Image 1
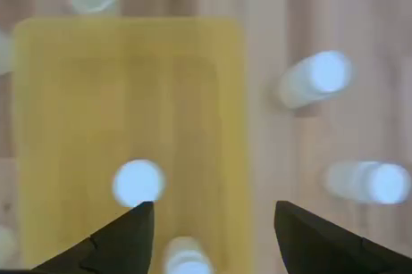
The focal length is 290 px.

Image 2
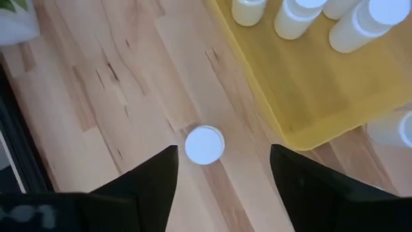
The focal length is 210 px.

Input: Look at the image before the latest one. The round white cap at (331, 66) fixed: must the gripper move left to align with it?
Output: No
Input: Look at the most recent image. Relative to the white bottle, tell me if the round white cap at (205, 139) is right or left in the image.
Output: Left
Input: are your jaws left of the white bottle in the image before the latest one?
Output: Yes
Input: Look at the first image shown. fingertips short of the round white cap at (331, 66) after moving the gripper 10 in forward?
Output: No
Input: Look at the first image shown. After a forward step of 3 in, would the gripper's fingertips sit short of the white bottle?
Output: Yes
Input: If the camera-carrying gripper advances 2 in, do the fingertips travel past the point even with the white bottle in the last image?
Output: No
